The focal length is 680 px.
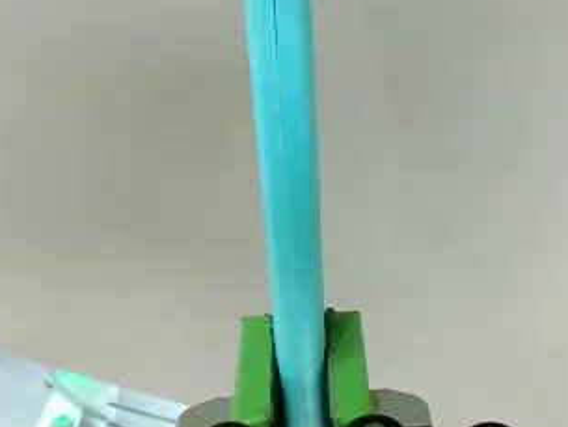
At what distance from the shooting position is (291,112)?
115mm

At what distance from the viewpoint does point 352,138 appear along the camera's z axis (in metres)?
0.345

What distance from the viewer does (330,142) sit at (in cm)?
34.7

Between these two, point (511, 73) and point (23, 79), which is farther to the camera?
point (23, 79)

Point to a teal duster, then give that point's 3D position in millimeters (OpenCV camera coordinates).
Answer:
(284, 131), at (0, -14, 116)

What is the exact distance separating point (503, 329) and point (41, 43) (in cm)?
30.9

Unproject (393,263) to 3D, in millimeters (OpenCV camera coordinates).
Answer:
(61, 28, 375)

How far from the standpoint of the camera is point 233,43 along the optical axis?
1.074 feet

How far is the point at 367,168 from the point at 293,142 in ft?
0.782

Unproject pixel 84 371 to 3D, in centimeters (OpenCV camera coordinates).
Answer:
(-13.4, 10.9, 44.0)

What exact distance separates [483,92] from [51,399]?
492 mm

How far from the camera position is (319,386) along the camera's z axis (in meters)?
0.134

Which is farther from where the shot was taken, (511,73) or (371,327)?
(371,327)

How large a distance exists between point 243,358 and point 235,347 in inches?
11.38

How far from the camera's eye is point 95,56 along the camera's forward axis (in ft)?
1.108

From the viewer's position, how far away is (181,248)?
1.265 ft

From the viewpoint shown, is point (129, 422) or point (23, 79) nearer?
point (23, 79)

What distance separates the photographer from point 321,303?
0.419 feet
